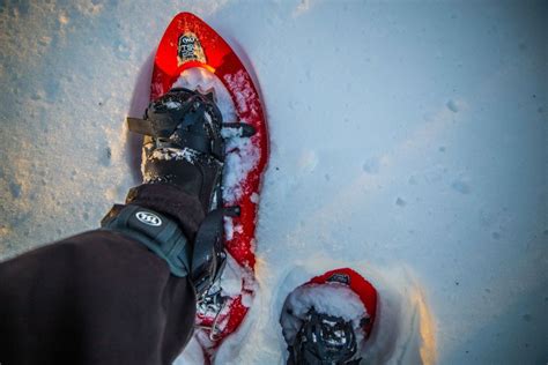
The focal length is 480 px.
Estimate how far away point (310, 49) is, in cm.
73.0
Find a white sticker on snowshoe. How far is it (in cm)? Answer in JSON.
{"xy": [190, 49], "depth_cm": 75.8}
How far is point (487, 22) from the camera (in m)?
0.71
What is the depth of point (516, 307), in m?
0.72
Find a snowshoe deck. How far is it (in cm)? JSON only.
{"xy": [250, 114], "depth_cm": 74.8}
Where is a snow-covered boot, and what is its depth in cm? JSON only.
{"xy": [187, 171], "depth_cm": 66.1}
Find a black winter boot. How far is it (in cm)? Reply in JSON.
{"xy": [184, 144], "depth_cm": 68.9}
